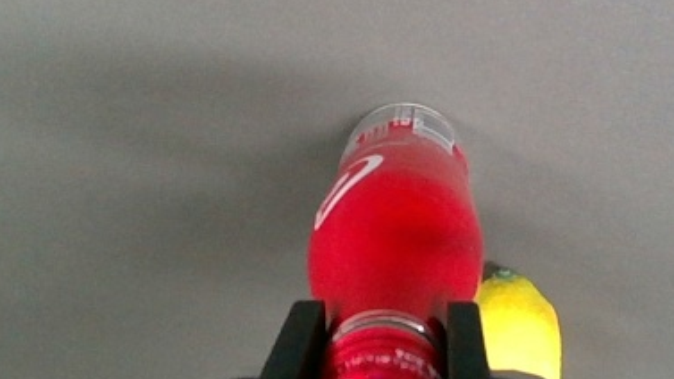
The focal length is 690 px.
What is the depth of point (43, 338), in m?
0.310
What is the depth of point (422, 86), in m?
0.287
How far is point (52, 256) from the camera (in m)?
0.302
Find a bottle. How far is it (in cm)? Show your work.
Location: (397, 238)
Endpoints: (315, 297), (471, 297)
Apparent size = 471 - 315 = 156 px
Real size ≈ 3.9 cm
Depth = focal length × real size / apparent size = 690 × 3.9 / 156 = 17.2 cm
